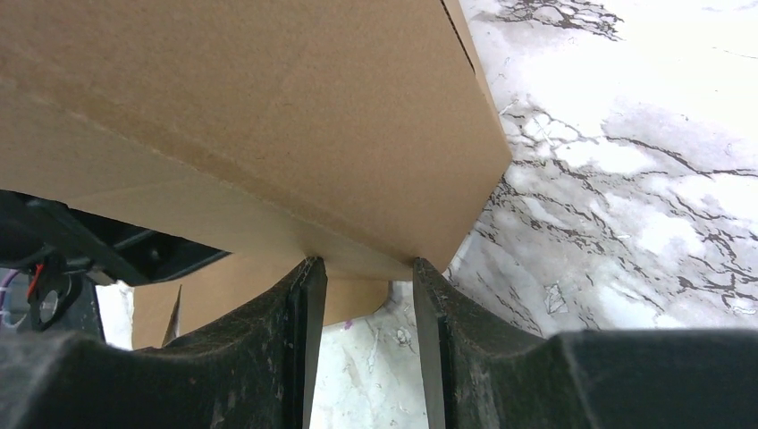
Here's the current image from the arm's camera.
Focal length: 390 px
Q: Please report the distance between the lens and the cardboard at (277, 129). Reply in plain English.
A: The camera is separated from the cardboard at (277, 129) by 8.3 cm.
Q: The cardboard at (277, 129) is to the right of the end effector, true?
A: No.
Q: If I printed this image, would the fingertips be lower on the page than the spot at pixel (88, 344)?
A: No.
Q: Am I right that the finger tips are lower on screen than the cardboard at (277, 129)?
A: Yes.
